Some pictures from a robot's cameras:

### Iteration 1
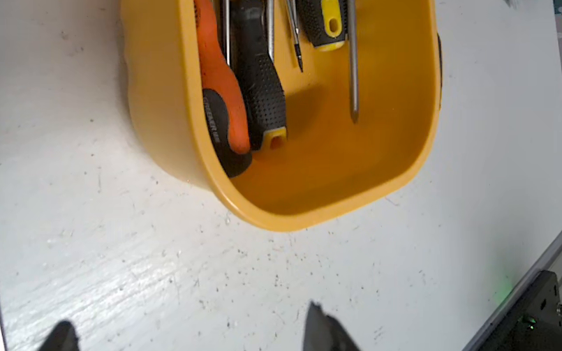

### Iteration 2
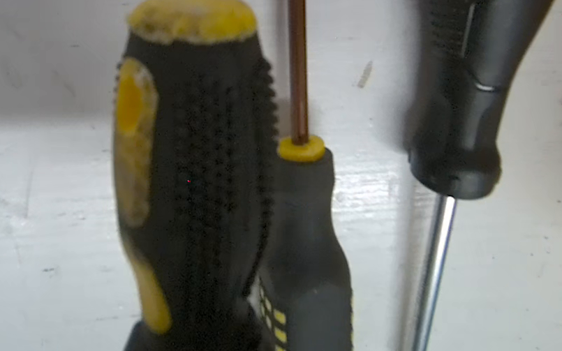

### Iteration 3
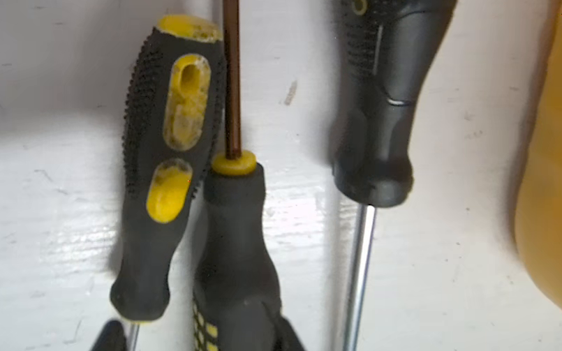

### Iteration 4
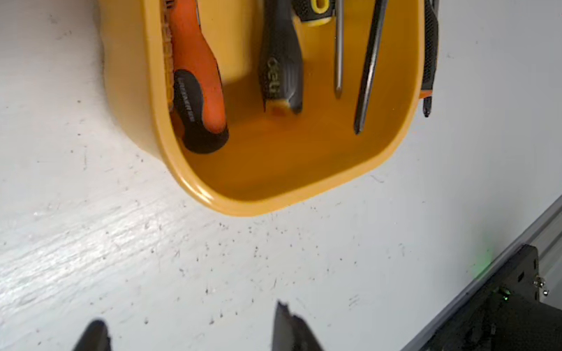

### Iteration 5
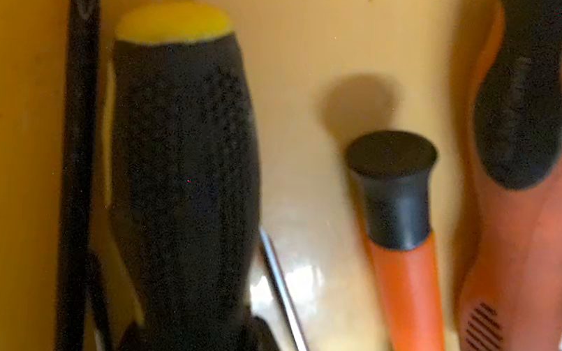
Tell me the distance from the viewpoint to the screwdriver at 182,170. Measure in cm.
6.4 centimeters.

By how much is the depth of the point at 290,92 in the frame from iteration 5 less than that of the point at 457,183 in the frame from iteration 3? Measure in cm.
10.1 centimeters.

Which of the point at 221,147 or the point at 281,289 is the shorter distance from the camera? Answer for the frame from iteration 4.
The point at 221,147.

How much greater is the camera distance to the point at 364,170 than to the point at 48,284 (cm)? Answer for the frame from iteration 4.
3.3 centimeters.

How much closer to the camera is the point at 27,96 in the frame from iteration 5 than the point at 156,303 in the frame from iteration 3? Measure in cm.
6.5 centimeters.

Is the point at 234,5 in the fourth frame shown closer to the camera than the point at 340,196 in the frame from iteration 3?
No.

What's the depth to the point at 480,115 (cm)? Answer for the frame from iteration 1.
45.5 centimeters.

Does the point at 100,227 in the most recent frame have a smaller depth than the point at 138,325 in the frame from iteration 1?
Yes.

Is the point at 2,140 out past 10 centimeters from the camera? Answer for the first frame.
Yes.

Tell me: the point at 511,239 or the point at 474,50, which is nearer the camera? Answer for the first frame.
The point at 474,50.

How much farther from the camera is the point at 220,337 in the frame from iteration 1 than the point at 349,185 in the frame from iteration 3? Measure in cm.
9.7 centimeters.

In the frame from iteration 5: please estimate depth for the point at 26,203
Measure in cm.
8.2 centimeters.

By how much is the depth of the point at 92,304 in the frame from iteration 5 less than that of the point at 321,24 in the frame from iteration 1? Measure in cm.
16.3 centimeters.

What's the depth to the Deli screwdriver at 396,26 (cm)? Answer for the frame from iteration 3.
12.7 centimeters.

